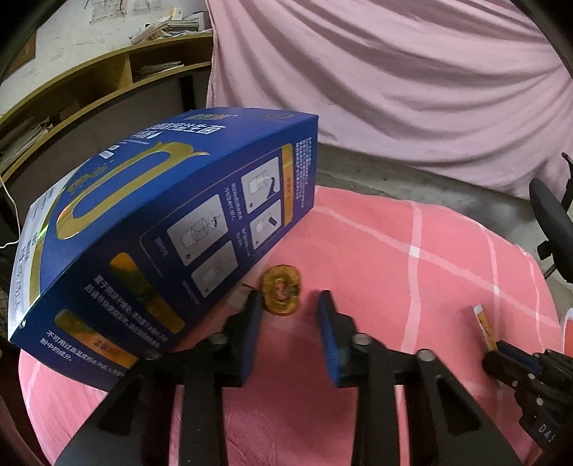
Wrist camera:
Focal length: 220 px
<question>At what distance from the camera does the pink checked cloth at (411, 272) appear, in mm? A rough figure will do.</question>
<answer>The camera is 141 mm from the pink checked cloth at (411, 272).</answer>
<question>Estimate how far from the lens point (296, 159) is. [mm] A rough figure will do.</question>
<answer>114 mm or so.</answer>
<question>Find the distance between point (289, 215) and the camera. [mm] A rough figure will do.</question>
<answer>Around 136 mm.</answer>
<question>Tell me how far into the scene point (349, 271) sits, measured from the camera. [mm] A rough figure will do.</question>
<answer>136 mm, roughly.</answer>
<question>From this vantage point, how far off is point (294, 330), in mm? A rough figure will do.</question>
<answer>That's 107 mm.</answer>
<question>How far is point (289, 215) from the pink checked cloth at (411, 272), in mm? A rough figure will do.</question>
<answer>Roughly 97 mm.</answer>
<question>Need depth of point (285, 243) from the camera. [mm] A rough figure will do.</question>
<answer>That's 145 mm.</answer>
